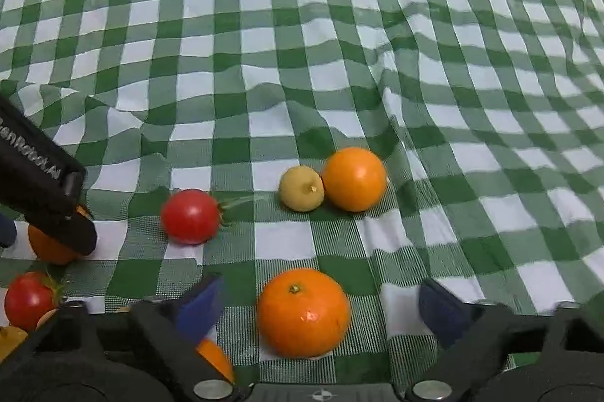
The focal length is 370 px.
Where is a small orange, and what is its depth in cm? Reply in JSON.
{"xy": [353, 177], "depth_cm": 21.2}
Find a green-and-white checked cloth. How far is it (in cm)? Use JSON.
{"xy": [207, 26], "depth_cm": 33.8}
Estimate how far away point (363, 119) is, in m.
0.29
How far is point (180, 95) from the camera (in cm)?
29.5
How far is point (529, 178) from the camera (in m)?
0.25
